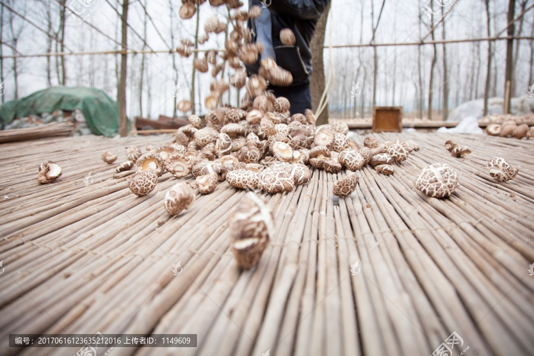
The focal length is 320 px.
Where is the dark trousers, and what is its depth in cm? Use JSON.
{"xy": [295, 97], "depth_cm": 165.1}
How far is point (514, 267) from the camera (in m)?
0.57
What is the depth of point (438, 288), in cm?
56.8
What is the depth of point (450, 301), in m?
0.55
